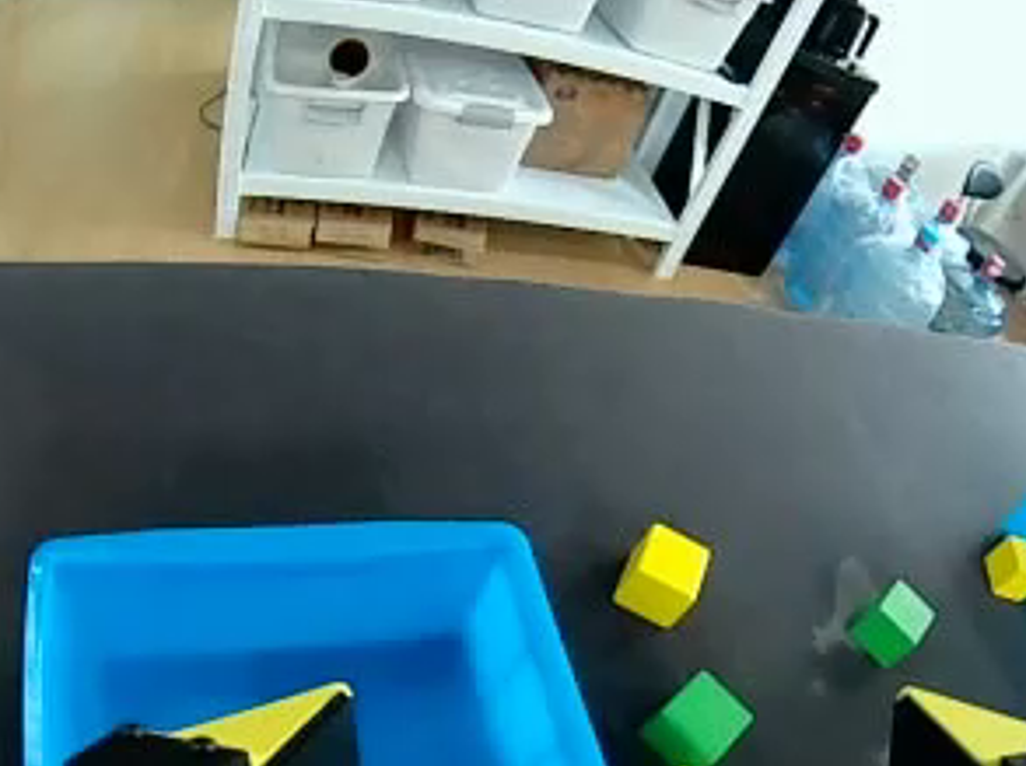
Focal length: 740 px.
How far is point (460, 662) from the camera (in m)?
0.283
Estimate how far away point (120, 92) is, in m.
1.563
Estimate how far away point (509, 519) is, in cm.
34.2
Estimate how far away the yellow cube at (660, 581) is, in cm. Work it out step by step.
True size ≈ 4.2 cm
Opposite edges: (643, 617), (683, 536)
Apparent size = sqrt((683 - 643)^2 + (617 - 536)^2) = 90 px
Distance from the camera = focal length * true size / apparent size = 740 * 4.2 / 90 = 34.5 cm
